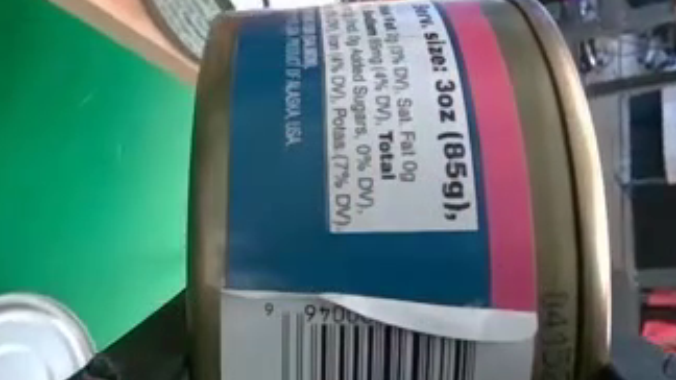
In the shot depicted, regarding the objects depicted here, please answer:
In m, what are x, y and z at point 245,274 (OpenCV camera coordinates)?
(-0.011, 0.010, 0.077)

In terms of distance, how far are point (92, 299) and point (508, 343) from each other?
0.318 m

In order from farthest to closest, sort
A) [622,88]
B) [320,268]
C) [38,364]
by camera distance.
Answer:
[622,88] → [38,364] → [320,268]

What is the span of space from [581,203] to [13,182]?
0.306m

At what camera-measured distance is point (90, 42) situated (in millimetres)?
369

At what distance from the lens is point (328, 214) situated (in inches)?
3.07

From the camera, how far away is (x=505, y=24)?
0.306ft

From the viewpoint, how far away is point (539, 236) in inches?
3.11

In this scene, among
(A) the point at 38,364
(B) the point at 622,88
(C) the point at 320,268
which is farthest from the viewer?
(B) the point at 622,88

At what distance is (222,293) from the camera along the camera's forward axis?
7.7 cm

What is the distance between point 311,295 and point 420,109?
0.026m

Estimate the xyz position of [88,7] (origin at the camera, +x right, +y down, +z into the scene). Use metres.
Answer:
(-0.074, -0.054, 0.198)

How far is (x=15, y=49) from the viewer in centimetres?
33.0

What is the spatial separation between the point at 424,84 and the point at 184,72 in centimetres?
16.0

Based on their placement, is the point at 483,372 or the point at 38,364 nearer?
the point at 483,372

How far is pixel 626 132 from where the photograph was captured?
4.049 metres

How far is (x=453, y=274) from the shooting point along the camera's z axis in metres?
0.077

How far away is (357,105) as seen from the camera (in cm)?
8.4

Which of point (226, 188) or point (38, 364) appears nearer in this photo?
point (226, 188)

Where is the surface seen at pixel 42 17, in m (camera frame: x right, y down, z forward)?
(-0.153, -0.089, 0.345)

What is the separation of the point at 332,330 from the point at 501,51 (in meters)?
0.043

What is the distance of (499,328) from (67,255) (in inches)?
12.21
